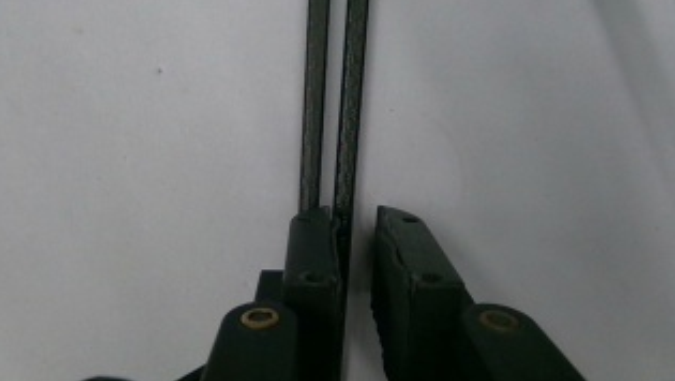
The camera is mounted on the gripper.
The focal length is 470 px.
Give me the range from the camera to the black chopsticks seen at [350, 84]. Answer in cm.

The black chopsticks seen at [350, 84] sits about 10.8 centimeters away.

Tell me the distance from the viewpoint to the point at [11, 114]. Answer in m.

I'd say 0.107 meters.

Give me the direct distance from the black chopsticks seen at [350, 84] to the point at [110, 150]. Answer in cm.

About 5.9 centimeters.

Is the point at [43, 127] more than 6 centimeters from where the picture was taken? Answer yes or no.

Yes

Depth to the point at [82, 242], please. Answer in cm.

Roughly 10.8 centimeters.

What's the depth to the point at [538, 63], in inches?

About 4.3 inches from the camera.

